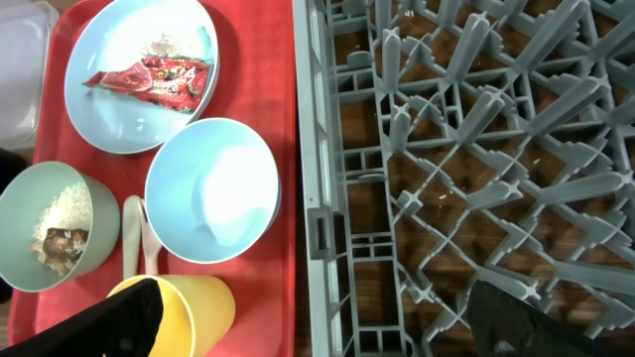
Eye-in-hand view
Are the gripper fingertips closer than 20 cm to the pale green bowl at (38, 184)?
no
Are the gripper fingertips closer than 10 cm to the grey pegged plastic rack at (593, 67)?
no
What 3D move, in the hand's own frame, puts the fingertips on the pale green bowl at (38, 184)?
left: 27.9 cm, then down: 6.8 cm, then forward: 21.4 cm
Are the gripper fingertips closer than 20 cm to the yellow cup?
yes
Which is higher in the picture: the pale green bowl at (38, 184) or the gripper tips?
the pale green bowl at (38, 184)
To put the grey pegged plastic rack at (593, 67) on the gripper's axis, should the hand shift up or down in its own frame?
up
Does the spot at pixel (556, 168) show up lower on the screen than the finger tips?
no
